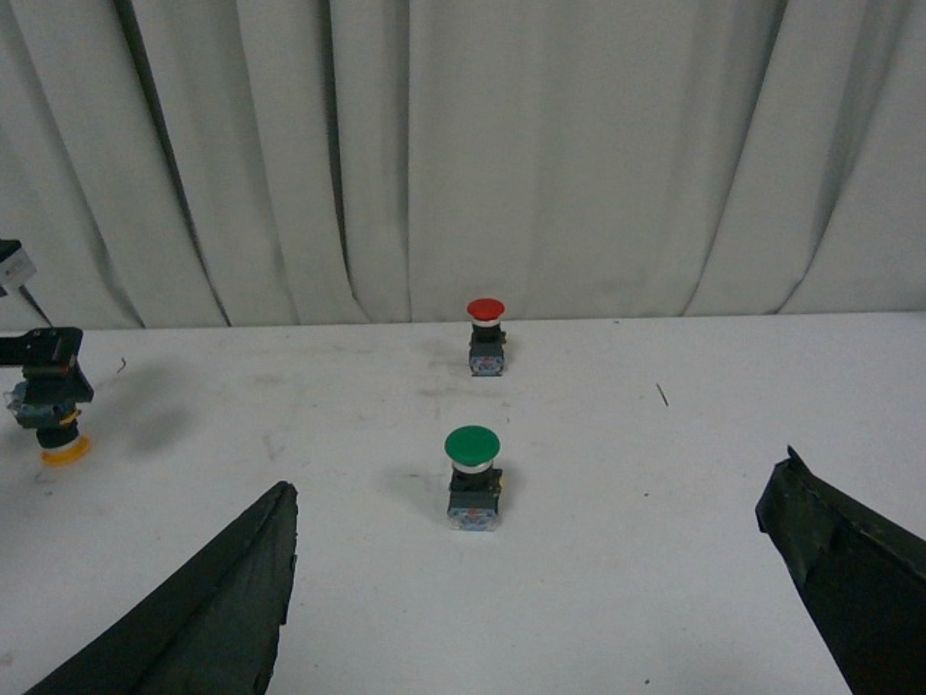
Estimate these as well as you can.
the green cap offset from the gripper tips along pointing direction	236 millimeters
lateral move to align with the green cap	4 millimeters to the left
